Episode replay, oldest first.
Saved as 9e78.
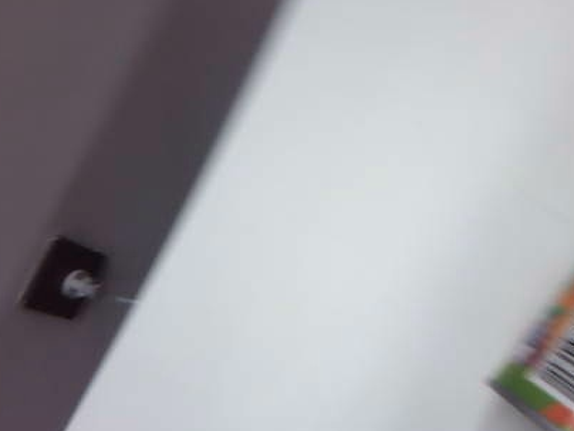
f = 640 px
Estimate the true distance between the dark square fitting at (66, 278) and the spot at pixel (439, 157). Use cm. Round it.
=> 56 centimeters
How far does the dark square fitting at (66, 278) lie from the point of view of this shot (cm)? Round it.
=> 76 centimeters
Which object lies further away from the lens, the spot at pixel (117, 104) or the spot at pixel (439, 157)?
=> the spot at pixel (117, 104)
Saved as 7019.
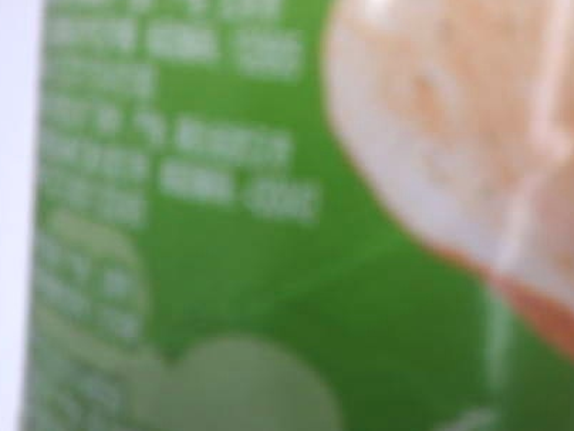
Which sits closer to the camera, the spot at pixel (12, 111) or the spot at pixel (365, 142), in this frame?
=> the spot at pixel (365, 142)
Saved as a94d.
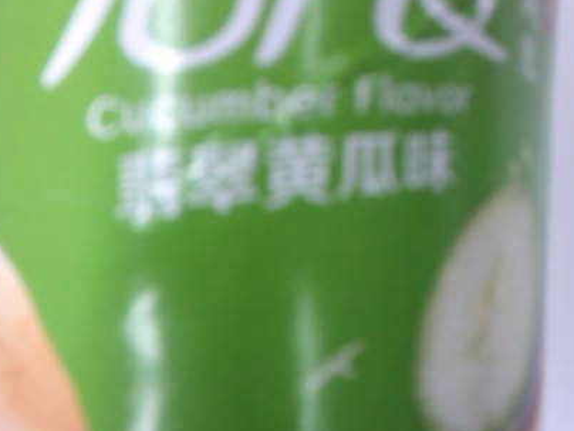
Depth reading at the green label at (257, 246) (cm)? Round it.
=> 6 centimeters
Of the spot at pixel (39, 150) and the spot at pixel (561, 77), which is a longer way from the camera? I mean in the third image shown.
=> the spot at pixel (561, 77)
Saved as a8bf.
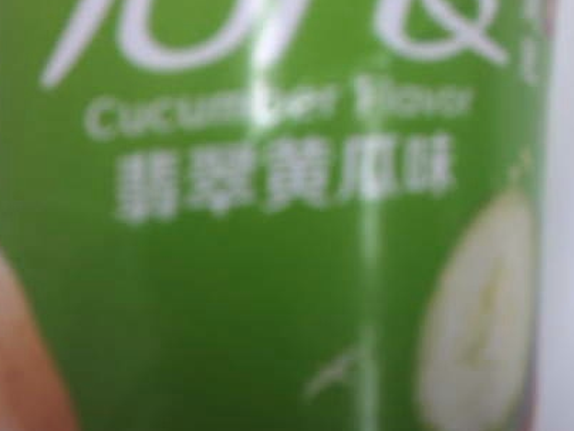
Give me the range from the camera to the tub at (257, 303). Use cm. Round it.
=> 5 centimeters
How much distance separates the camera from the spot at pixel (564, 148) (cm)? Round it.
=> 11 centimeters
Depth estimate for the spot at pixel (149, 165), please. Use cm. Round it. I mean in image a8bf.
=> 5 centimeters
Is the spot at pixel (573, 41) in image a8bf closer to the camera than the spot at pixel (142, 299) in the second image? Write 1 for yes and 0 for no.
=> 0
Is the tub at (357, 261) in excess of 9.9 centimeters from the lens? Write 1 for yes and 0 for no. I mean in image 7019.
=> 0
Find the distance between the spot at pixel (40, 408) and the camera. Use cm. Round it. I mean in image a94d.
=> 6 centimeters
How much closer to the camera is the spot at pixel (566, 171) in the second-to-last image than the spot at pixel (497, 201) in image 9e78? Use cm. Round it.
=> 4 centimeters
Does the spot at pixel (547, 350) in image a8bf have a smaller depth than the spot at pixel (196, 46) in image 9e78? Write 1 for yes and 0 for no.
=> 1
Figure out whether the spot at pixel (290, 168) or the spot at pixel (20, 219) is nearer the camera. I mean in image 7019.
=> the spot at pixel (290, 168)
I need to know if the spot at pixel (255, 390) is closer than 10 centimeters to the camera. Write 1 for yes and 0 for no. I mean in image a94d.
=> 1
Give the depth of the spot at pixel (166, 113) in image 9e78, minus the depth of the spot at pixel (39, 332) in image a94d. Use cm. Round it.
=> 77 centimeters
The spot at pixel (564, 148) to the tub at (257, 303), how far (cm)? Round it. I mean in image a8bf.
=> 8 centimeters
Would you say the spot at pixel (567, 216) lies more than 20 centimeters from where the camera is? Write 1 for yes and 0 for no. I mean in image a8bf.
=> 0
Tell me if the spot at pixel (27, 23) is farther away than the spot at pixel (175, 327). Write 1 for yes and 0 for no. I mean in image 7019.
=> 1
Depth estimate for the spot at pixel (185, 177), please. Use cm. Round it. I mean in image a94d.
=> 6 centimeters
